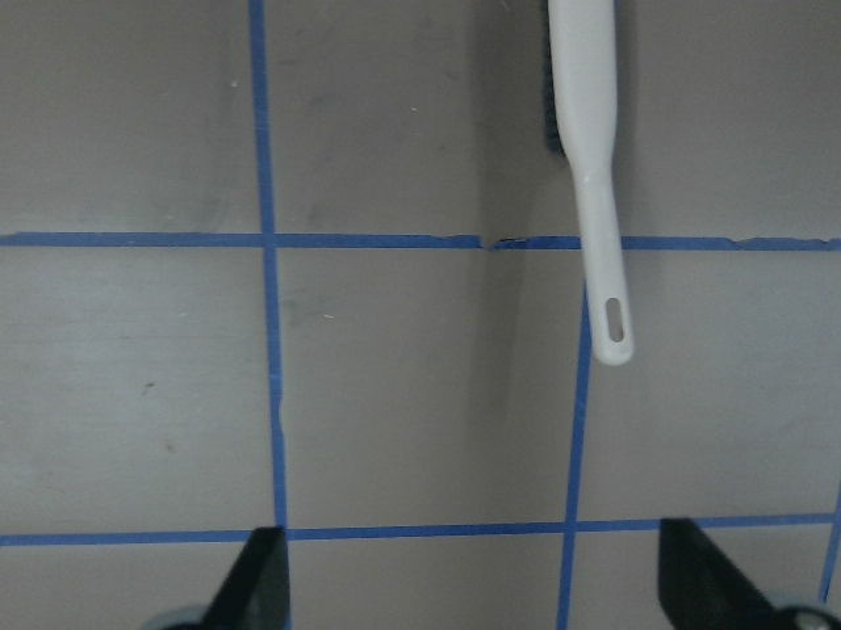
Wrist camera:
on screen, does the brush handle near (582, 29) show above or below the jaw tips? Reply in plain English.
In the photo, the brush handle near (582, 29) is above the jaw tips.
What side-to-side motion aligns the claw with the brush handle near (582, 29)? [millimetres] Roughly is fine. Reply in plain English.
From here, 82 mm right.
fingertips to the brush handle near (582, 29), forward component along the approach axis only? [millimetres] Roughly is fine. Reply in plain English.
That'd be 231 mm.
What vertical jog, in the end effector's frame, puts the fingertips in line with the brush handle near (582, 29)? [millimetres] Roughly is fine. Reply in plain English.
Around 209 mm up, I think.
